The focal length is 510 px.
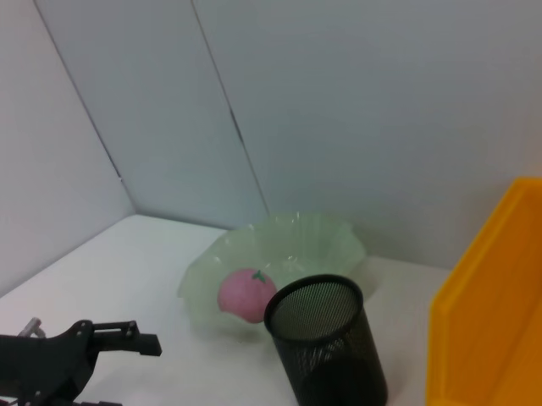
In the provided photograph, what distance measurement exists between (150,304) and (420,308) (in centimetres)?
35.7

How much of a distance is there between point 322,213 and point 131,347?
285 millimetres

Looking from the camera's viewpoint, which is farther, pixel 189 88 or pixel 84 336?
pixel 189 88

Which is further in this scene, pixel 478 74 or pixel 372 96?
pixel 372 96

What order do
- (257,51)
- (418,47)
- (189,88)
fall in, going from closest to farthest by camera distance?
(418,47)
(257,51)
(189,88)

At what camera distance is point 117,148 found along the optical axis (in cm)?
92.7

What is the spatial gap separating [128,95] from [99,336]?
0.465 m

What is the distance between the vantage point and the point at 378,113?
0.514 meters

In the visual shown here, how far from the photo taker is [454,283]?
353 millimetres

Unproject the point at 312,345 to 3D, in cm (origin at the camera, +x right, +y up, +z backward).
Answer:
(2.6, -10.3, -37.4)

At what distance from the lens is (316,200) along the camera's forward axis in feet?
2.113

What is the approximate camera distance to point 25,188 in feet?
2.870

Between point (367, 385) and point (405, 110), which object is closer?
point (367, 385)

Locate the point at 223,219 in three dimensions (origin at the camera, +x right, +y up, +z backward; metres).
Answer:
(-0.084, -0.024, -0.815)

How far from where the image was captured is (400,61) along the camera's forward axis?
46.8 centimetres

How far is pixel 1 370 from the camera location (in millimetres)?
410

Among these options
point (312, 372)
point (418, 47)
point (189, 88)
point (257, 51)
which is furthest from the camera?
point (189, 88)

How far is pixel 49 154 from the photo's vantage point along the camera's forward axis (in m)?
0.895

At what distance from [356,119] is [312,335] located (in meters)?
0.225

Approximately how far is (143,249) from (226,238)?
239 millimetres

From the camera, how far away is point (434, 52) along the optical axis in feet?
1.459

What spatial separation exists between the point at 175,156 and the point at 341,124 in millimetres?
345

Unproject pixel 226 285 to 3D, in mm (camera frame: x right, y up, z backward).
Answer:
(-55, -89, -559)
